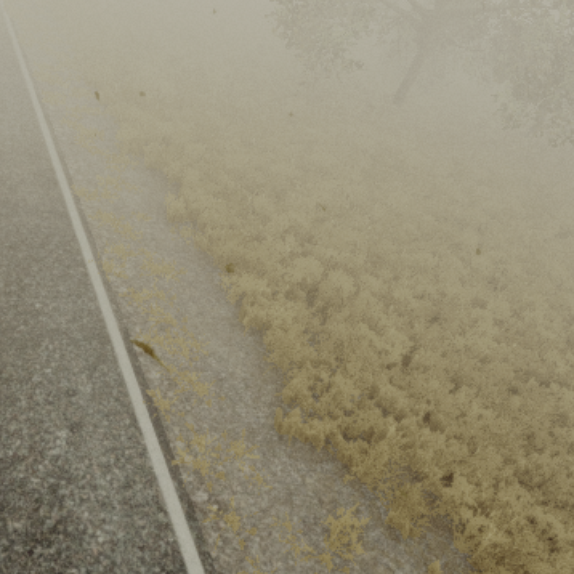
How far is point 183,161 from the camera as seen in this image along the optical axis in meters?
12.1

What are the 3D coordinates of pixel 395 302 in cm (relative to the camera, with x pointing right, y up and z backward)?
(210, -34, -1063)

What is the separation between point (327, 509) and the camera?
644 centimetres

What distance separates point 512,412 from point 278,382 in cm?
383

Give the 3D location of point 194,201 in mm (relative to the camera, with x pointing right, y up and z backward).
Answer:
(-2096, 1878, -11313)

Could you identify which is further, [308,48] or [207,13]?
[207,13]

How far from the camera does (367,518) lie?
5.92m

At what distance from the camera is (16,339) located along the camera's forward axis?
263 inches

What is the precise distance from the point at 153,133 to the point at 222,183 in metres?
2.79

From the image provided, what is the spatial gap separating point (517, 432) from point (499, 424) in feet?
0.99

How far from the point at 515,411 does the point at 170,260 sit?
6.45 m

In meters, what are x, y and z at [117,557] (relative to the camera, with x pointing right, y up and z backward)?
(-1.74, -2.77, -4.93)

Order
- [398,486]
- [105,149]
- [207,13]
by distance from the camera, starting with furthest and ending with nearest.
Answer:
[207,13] → [105,149] → [398,486]

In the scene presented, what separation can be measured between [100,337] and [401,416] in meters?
4.87

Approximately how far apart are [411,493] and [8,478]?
15.5 ft

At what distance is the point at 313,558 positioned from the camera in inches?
230

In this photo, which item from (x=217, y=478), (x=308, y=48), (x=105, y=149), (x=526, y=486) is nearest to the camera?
(x=217, y=478)

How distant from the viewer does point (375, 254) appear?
1181 cm

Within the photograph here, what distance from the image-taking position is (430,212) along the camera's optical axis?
14.7 m

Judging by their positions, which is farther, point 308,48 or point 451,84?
point 451,84

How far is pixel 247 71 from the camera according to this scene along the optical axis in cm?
2091

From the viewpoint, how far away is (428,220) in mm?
14277

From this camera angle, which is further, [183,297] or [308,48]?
[308,48]
